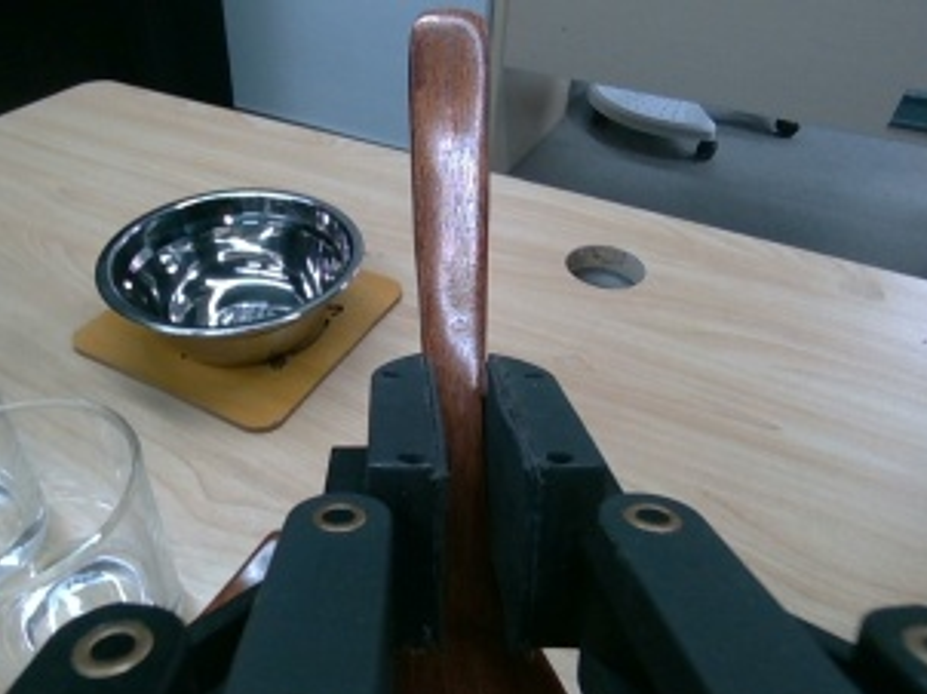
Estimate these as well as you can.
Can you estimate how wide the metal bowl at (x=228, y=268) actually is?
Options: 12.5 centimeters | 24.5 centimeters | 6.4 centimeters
12.5 centimeters
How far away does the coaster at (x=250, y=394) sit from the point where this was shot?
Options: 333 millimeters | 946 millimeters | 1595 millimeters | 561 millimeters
333 millimeters
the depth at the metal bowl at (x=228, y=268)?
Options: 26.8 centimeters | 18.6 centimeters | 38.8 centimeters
38.8 centimeters
